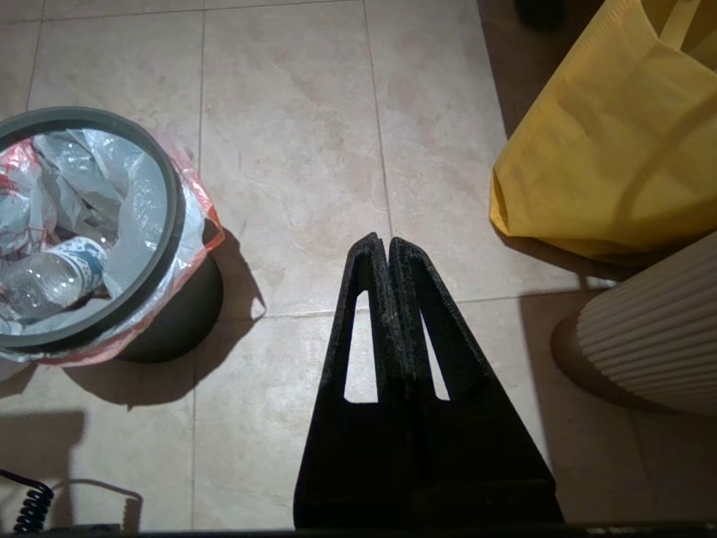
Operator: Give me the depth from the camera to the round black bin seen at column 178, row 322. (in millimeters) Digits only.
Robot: 600
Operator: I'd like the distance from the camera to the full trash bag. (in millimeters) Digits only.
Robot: 534
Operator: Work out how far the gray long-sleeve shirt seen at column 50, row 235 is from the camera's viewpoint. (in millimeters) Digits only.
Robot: not visible
